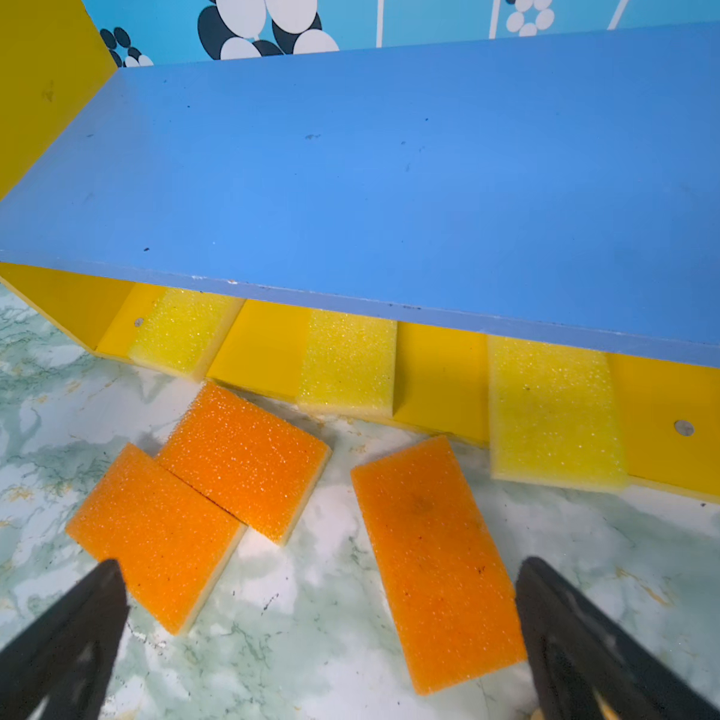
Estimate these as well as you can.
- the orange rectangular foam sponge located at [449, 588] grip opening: 0.07 m.
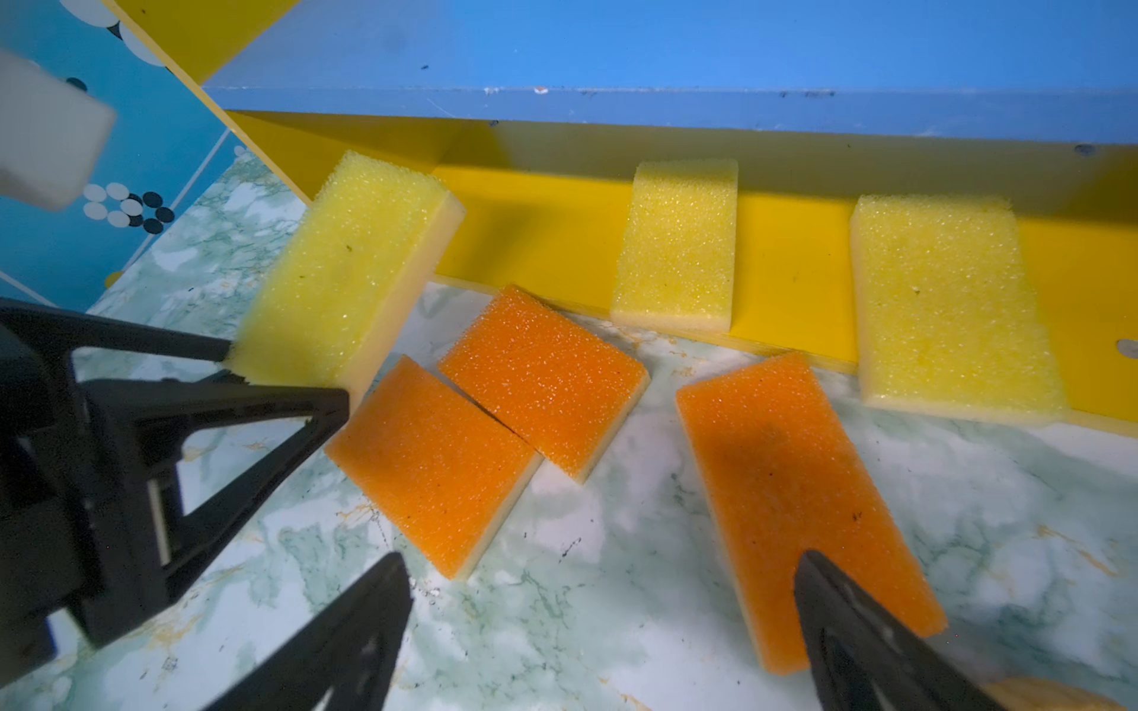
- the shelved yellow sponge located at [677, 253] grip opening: 0.07 m.
